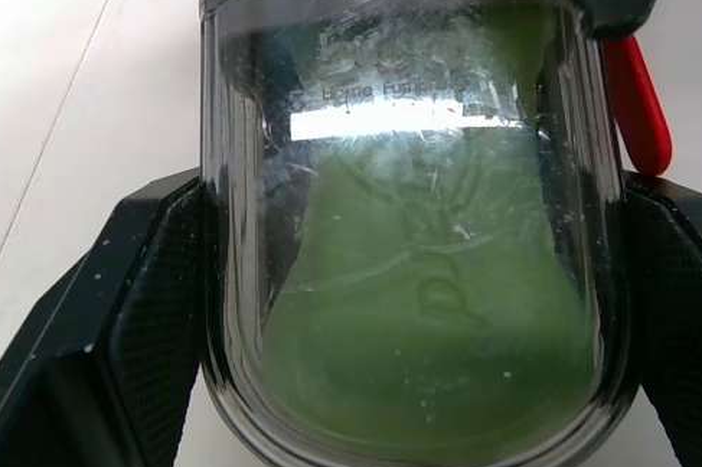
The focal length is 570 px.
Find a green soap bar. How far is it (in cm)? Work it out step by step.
Location: (430, 336)
Opposite edges: (420, 136), (431, 462)
Apparent size = √((431 - 420)² + (462 - 136)²) = 326 px
Physical size ≈ 4.2 cm
Depth = focal length × physical size / apparent size = 570 × 4.2 / 326 = 7.3 cm
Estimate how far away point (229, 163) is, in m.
0.08
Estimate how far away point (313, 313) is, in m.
0.07
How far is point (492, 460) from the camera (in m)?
0.07
